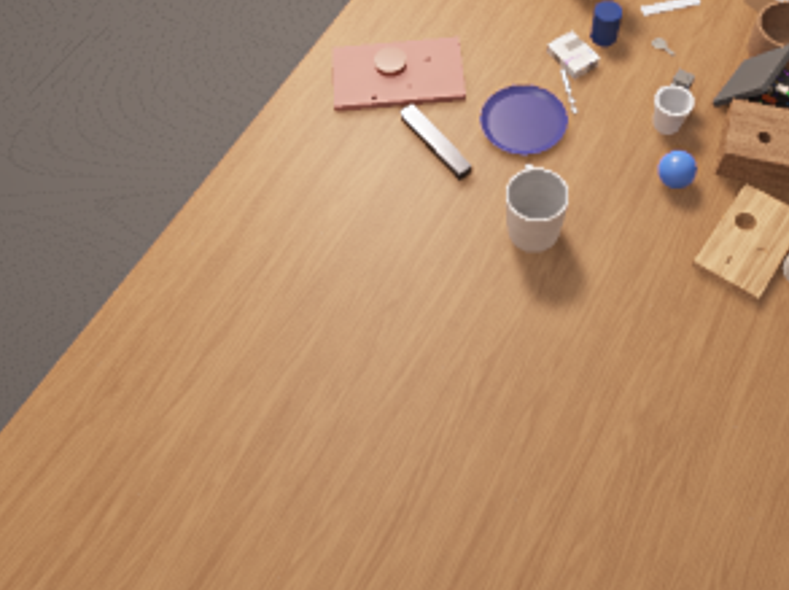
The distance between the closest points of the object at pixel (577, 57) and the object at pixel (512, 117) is 5.4 cm.
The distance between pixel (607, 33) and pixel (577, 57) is 6.8 cm.
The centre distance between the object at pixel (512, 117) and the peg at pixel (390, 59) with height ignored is 24.8 cm.
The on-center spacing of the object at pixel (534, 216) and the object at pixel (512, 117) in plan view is 20.2 cm.
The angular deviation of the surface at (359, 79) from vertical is 89°.
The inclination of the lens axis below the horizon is 64°.
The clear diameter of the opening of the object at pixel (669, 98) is 5.1 cm.
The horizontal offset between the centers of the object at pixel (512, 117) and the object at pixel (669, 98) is 23.1 cm.
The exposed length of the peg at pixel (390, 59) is 1.4 cm.
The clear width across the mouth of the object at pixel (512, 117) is 13.9 cm.
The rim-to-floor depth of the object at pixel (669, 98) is 5.4 cm.
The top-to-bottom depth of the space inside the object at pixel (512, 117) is 0.8 cm.
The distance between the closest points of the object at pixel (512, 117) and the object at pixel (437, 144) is 5.5 cm.
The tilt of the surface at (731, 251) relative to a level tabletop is 0°.
